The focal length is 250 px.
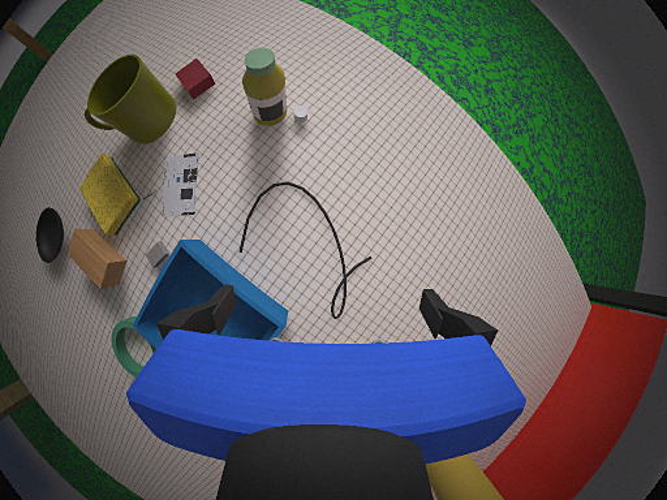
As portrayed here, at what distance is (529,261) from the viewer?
0.366 metres

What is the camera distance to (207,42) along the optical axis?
0.901 feet

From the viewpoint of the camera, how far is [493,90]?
3.858 ft

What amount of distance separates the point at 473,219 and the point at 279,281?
302mm

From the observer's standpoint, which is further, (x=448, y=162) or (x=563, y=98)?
(x=563, y=98)

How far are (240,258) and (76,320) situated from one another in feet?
1.193

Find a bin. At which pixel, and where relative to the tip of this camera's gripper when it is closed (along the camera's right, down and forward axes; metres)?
[198, 287], offset (-0.174, 0.023, 0.163)

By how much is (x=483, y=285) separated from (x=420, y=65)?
137.6 centimetres

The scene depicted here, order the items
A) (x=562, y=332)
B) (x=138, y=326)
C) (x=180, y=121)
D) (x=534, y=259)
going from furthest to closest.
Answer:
(x=562, y=332) > (x=534, y=259) > (x=180, y=121) > (x=138, y=326)

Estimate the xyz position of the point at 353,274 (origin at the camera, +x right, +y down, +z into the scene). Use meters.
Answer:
(0.026, 0.031, 0.320)

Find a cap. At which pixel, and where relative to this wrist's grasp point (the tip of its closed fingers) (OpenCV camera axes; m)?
(300, 113), offset (-0.040, -0.201, 0.158)

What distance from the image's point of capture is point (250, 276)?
303 millimetres

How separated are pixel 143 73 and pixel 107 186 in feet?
0.547

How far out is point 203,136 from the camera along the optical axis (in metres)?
0.286

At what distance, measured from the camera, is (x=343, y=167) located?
0.313 metres

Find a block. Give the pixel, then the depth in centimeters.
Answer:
(158, 254), 27.2 centimeters

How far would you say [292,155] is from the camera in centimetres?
30.4

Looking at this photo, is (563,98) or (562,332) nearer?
(562,332)

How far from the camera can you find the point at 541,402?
15.92 inches

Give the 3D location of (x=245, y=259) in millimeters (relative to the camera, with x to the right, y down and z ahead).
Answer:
(-111, 12, 301)

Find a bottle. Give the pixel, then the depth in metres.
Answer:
(265, 87), 0.212 metres

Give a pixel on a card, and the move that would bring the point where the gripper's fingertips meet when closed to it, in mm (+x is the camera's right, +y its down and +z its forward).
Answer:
[180,185], offset (-204, -113, 157)
